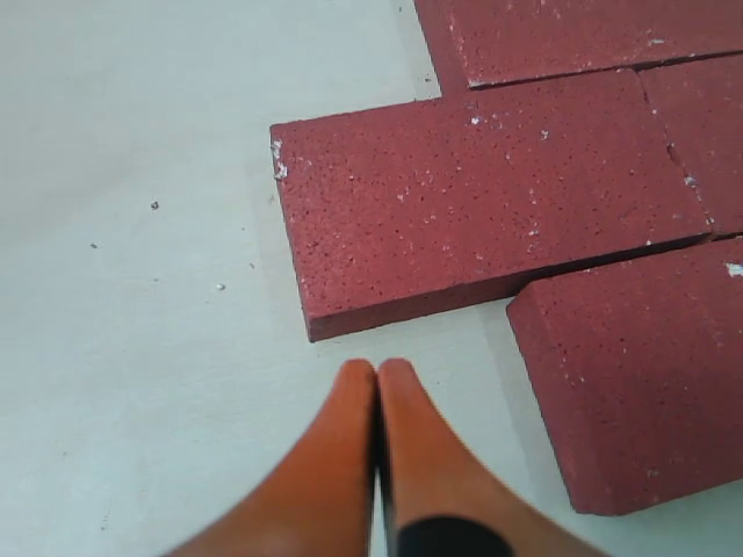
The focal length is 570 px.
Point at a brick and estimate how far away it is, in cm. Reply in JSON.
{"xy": [630, 345], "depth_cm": 29.9}
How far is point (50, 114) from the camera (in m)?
0.38
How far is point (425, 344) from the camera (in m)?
0.34
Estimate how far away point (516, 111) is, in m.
0.35
